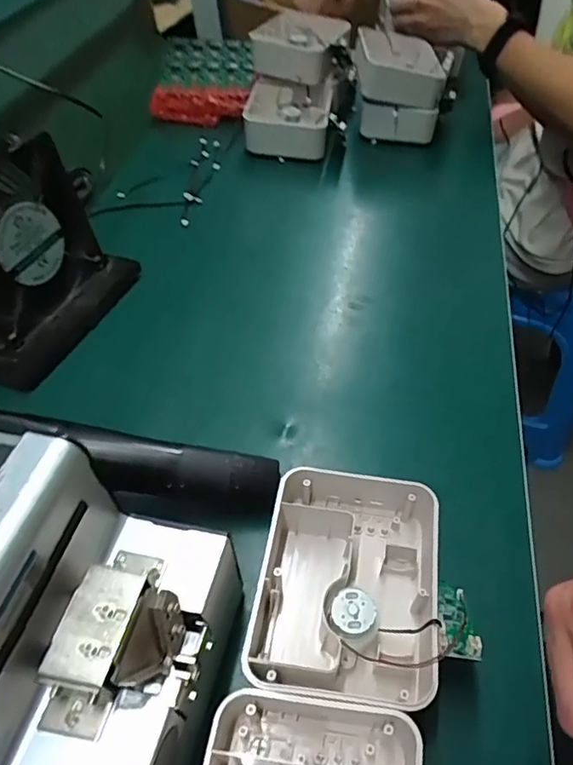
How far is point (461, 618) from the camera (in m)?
0.30
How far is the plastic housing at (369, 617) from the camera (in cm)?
31.2
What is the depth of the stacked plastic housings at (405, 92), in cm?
69.0
